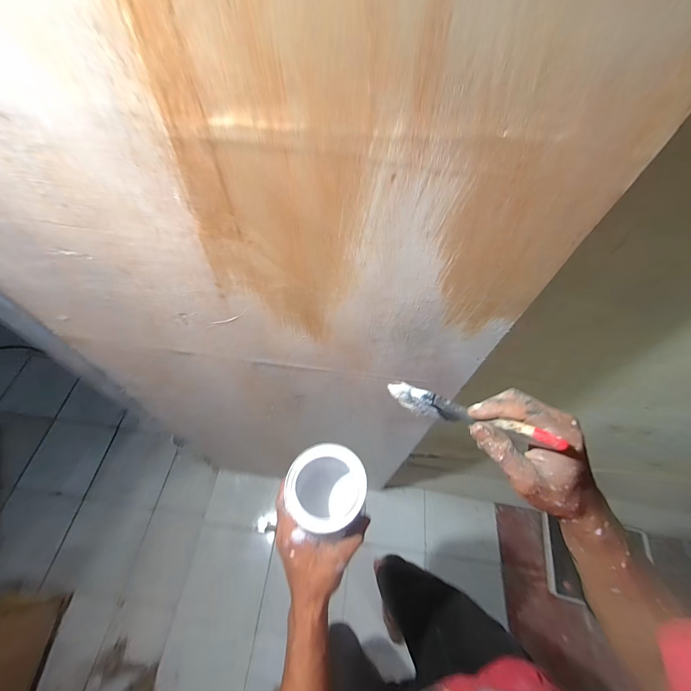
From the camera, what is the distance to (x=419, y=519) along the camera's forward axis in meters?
1.331

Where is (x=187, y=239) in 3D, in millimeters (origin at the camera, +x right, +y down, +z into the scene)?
(-167, -112, 344)

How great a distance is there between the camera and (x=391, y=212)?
0.297 metres

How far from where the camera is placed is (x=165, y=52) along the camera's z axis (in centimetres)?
21.2

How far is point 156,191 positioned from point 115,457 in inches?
61.47

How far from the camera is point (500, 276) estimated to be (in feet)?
1.155

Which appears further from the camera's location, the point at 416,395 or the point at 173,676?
the point at 173,676

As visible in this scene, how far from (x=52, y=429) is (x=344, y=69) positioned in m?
1.884

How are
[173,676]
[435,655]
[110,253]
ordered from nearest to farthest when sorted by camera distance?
[110,253] < [435,655] < [173,676]

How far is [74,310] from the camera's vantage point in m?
0.488

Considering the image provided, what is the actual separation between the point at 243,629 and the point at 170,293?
4.296 ft

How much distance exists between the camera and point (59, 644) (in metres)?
1.116

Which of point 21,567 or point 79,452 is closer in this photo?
point 21,567

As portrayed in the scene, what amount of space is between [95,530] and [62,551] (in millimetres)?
113

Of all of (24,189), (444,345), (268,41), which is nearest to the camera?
(268,41)

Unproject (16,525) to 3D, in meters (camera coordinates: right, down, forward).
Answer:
(-1.275, 0.698, 1.261)

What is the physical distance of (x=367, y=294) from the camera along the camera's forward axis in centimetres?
38.9

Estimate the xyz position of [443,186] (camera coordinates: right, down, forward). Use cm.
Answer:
(8.2, -13.3, 27.3)

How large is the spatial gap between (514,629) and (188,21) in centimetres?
174.3

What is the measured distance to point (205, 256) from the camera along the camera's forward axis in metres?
0.364

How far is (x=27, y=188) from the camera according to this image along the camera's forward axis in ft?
1.022

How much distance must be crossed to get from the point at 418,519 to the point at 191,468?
0.980 meters

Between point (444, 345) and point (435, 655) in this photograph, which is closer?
point (444, 345)
